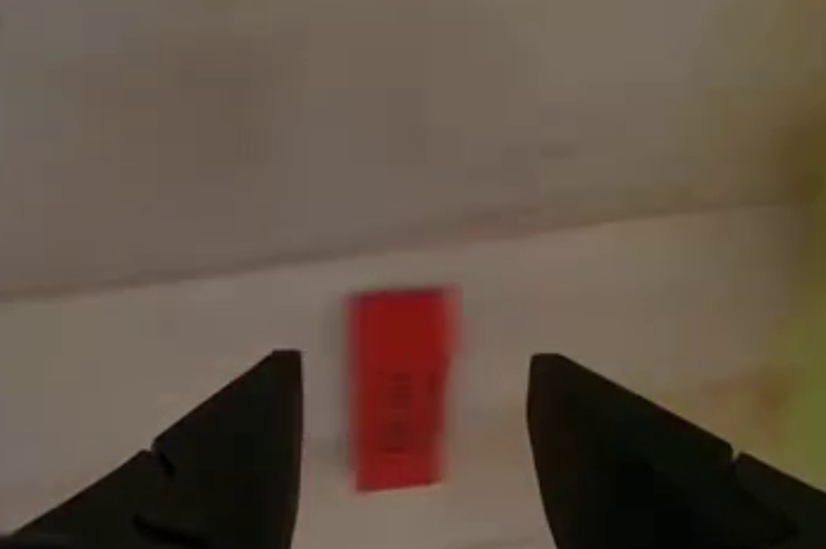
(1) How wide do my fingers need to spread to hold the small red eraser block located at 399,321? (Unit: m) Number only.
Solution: 0.019
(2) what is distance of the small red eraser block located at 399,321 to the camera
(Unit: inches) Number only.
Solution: 6.1
